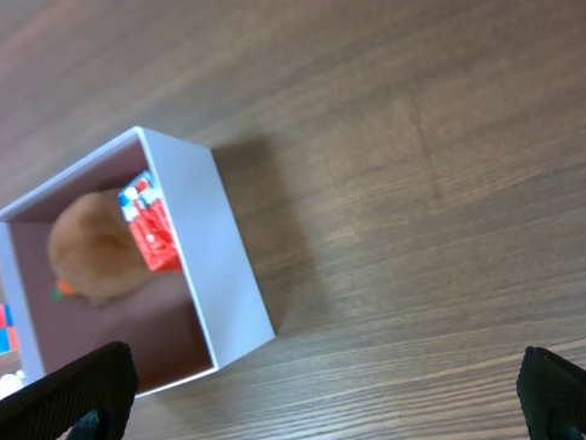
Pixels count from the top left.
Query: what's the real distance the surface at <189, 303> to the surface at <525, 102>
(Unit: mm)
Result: Roughly 345 mm in a straight line.
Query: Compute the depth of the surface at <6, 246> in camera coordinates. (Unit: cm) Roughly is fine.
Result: It's 38 cm away.
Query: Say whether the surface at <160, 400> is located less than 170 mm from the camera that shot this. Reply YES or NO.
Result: NO
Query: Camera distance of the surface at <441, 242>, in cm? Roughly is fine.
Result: Looks like 31 cm.
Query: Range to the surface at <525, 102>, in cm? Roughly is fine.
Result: The depth is 28 cm.
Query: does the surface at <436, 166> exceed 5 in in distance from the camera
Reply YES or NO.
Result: YES
